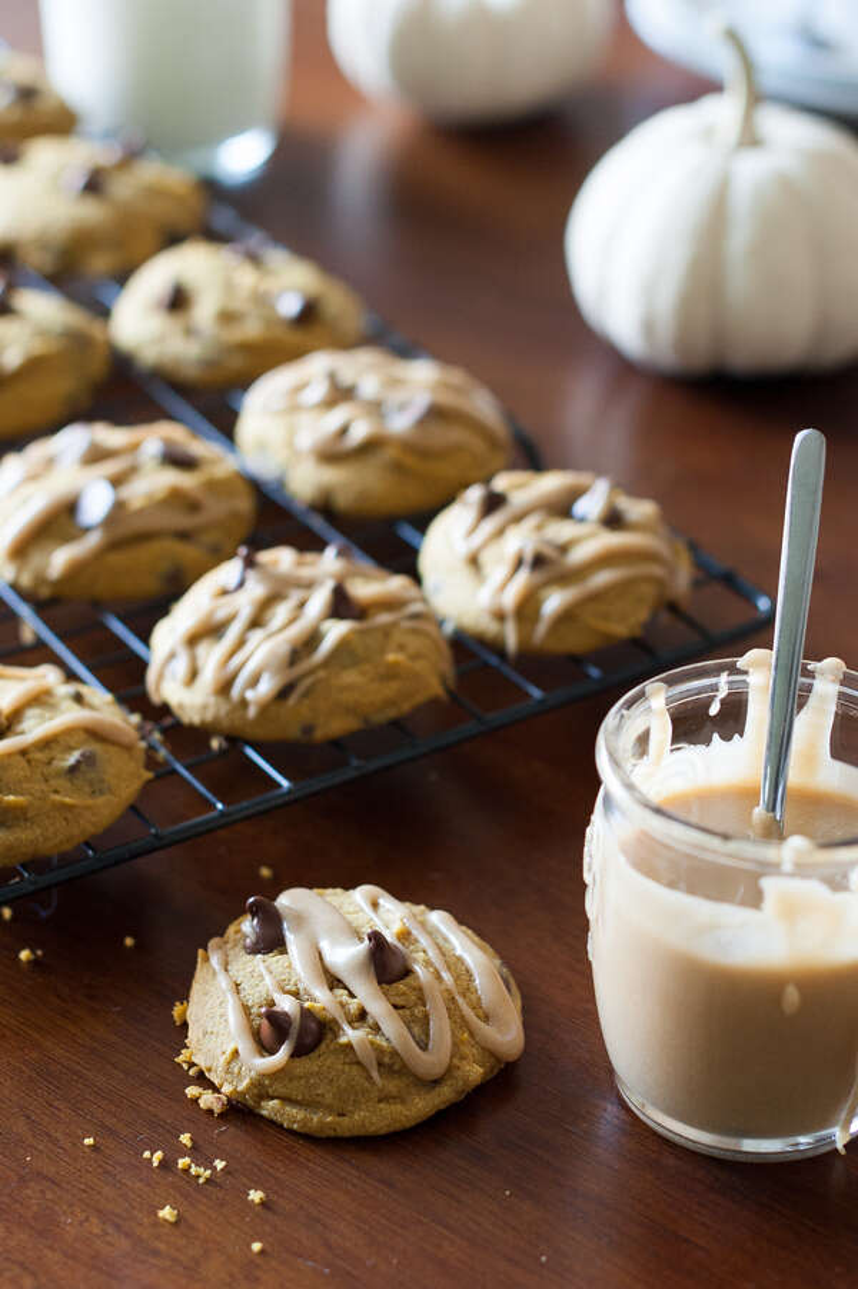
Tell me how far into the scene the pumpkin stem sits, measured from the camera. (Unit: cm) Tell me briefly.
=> Looks like 78.7 centimeters.
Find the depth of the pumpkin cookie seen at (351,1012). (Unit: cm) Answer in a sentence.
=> I'd estimate 53.2 centimeters.
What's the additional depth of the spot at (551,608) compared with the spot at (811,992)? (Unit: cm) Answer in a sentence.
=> That's about 16.0 centimeters.
